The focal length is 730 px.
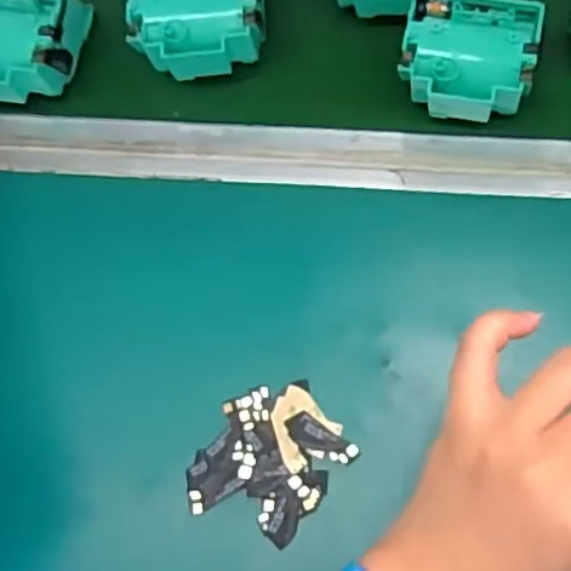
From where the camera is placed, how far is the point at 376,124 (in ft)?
1.468

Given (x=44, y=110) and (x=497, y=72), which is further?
(x=44, y=110)

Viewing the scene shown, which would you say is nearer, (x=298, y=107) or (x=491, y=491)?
(x=491, y=491)

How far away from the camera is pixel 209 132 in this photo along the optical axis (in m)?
0.457

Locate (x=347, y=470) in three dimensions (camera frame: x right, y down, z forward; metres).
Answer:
(0.033, 0.098, 0.374)

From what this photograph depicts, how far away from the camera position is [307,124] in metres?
0.456

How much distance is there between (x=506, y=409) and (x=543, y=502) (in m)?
0.039

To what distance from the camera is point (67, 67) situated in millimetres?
473

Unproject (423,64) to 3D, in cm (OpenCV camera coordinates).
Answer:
(7.8, -12.1, 41.2)

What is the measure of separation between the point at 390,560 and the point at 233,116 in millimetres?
286

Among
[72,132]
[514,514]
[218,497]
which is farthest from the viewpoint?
[72,132]

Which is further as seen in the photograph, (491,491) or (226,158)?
(226,158)

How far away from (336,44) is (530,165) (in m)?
0.142

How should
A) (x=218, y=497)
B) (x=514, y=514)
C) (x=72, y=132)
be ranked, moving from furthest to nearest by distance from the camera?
1. (x=72, y=132)
2. (x=218, y=497)
3. (x=514, y=514)

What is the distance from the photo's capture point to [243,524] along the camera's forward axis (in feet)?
1.228

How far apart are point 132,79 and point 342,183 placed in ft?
0.500

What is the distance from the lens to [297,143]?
44.7 cm

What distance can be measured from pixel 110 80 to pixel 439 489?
33.8 cm

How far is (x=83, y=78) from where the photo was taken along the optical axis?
1.617ft

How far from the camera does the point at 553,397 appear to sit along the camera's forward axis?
26.1cm

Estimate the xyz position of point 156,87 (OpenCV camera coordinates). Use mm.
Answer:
(-75, -118, 474)

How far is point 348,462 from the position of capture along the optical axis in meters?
0.374
